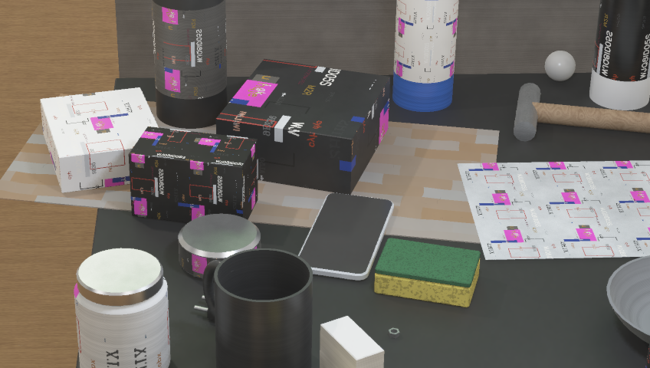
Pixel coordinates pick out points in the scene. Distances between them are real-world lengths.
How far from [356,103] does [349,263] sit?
0.826ft

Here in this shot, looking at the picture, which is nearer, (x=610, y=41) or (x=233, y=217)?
(x=233, y=217)

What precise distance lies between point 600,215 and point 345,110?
0.311m

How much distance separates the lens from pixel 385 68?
7.062ft

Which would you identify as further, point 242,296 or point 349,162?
point 349,162

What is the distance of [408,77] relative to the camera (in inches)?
72.23

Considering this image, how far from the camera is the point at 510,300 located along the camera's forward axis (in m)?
1.488

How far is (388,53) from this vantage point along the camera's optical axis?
7.023ft

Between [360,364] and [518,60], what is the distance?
971 mm

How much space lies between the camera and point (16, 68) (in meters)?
3.717

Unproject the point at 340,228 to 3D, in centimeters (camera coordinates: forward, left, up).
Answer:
(158.4, -1.7, -4.8)

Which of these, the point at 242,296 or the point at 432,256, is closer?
the point at 242,296

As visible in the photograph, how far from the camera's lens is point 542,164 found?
1.734 m

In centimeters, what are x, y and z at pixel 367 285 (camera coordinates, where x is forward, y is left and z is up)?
(150.7, -4.3, -10.4)

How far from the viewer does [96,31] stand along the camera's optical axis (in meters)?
3.928

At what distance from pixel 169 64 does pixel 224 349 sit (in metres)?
0.518

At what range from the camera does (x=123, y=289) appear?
1301 millimetres
